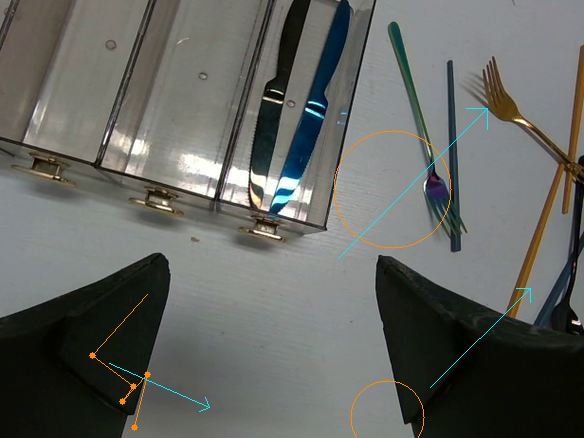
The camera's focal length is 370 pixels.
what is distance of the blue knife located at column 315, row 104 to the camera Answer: ~33 centimetres.
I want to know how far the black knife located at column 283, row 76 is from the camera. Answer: ~33 centimetres.
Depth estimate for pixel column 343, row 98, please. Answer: ~34 centimetres.
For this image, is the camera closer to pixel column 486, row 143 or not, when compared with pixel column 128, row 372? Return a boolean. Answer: False
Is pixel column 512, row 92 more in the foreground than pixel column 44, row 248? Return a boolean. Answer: False
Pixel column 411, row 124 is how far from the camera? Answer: ~36 centimetres.
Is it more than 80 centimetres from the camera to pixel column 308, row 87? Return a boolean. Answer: False
